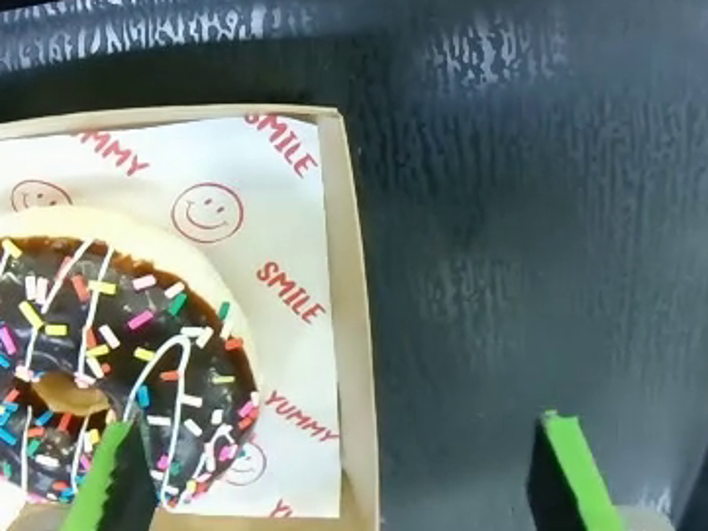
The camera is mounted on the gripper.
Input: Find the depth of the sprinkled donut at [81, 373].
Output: ~15.1cm.
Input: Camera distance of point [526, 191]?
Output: ~17.7cm.
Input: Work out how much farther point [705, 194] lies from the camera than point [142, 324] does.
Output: ~3.1cm.
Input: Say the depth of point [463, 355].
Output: ~20.3cm.
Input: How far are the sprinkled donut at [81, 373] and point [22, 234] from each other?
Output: ~3.4cm.
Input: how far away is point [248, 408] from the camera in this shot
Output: ~16.7cm.
